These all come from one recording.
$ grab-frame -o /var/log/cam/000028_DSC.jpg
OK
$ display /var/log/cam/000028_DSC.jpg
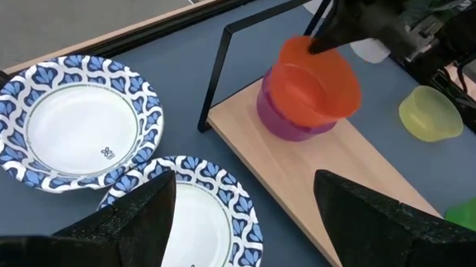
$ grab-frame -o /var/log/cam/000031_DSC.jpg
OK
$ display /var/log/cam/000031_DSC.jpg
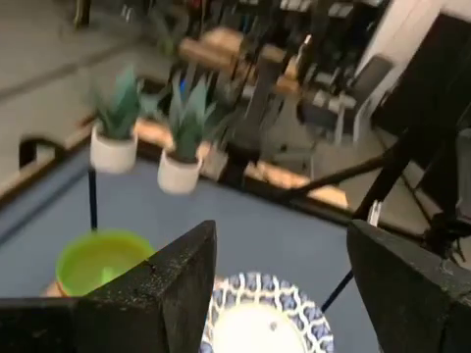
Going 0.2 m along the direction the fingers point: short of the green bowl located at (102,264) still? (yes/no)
yes
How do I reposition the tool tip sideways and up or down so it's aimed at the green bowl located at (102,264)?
left by 0.223 m / down by 0.207 m
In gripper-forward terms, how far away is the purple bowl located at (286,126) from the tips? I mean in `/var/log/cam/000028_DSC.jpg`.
about 0.238 m
